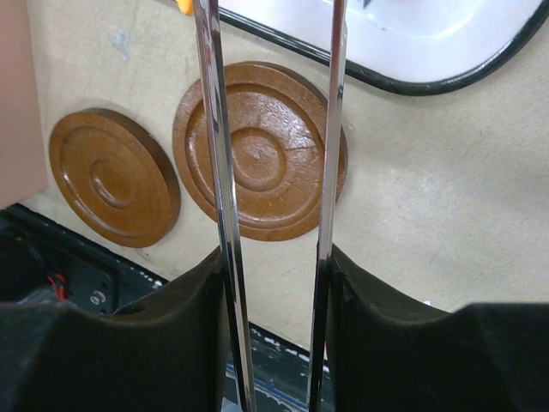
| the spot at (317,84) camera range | 0.176 m |
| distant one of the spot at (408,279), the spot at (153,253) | the spot at (153,253) |
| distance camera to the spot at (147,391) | 0.055 m |
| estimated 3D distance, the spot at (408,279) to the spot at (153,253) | 0.202 m |
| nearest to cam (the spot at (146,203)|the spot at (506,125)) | the spot at (506,125) |
